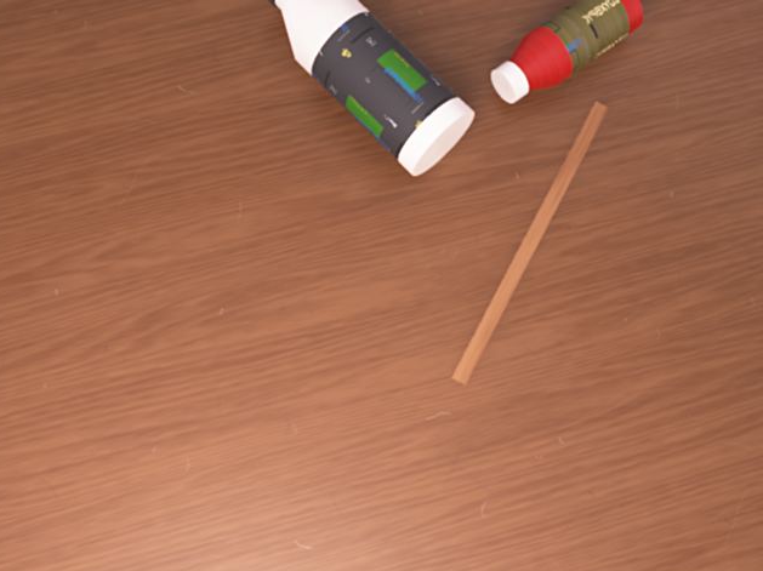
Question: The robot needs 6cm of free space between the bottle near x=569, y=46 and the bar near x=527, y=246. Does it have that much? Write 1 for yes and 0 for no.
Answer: 0

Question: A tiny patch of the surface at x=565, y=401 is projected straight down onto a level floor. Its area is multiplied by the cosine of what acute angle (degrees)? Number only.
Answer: 0

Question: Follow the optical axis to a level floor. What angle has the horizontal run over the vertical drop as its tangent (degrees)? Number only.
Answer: 15

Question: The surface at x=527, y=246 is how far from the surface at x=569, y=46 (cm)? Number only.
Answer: 16

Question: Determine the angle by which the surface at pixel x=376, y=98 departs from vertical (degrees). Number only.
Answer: 50

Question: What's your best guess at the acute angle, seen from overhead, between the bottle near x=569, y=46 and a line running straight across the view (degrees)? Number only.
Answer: 37

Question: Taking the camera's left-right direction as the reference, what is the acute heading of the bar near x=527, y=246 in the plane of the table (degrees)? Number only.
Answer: 62

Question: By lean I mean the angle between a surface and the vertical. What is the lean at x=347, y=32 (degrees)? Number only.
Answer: 86

